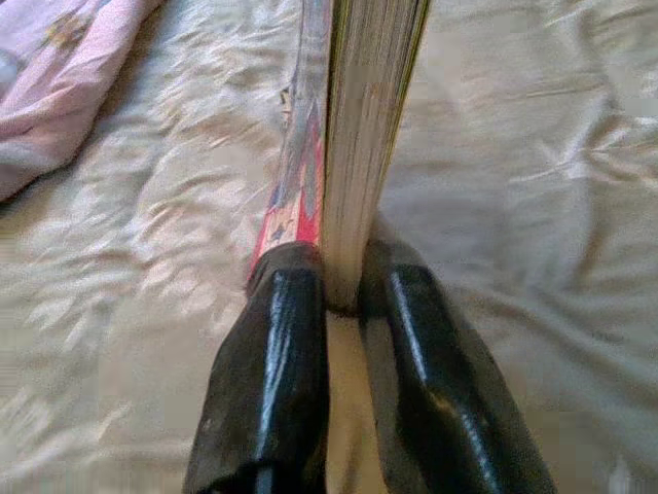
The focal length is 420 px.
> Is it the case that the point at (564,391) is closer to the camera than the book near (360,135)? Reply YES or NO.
NO
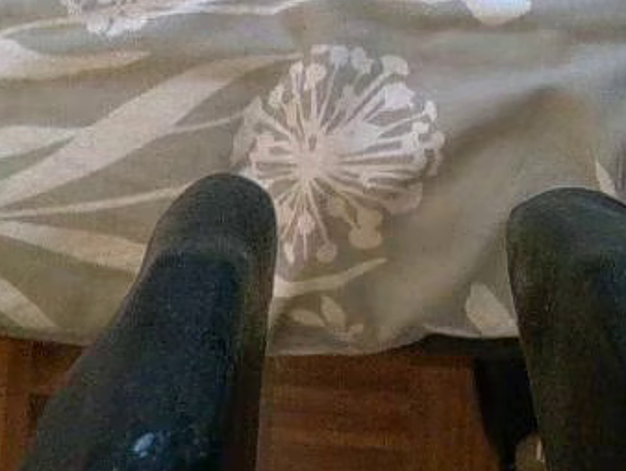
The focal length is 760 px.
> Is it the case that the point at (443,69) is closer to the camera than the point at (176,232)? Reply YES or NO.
NO
